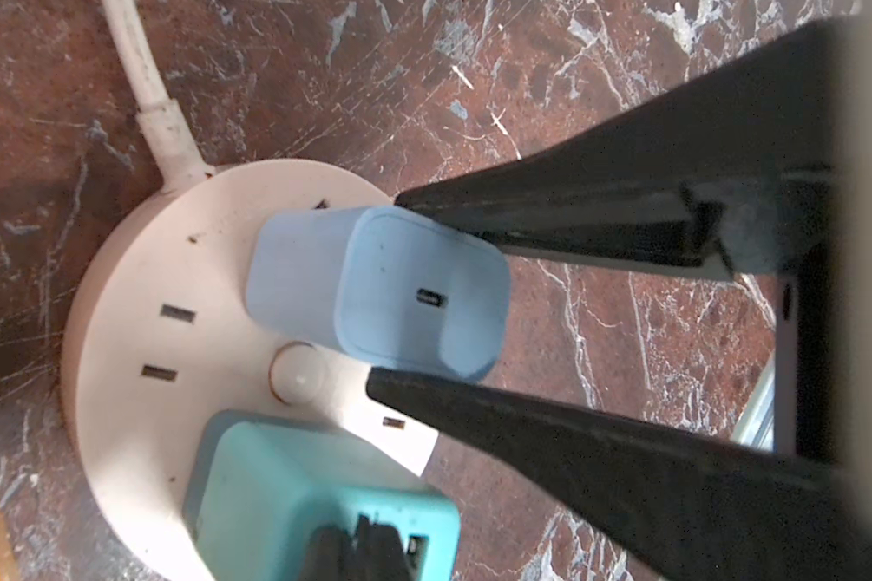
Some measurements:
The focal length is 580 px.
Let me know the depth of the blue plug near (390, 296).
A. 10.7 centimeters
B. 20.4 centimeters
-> A
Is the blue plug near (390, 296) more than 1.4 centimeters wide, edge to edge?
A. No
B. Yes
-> B
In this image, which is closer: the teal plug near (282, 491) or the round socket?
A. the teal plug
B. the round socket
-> A
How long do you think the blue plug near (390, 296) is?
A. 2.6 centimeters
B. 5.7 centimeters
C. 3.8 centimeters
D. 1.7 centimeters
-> B
